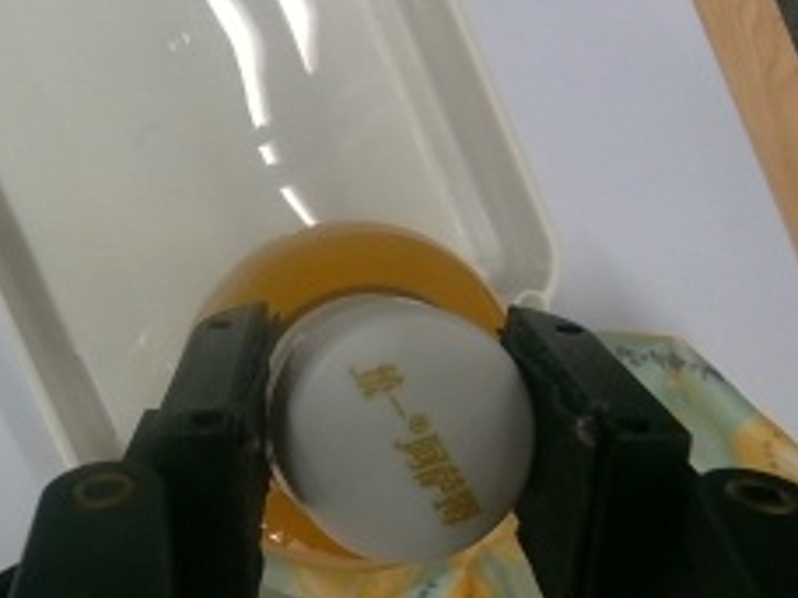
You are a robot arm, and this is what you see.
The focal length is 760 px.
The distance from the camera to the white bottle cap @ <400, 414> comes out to 8.6cm.
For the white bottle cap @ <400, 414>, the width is 3.0cm.
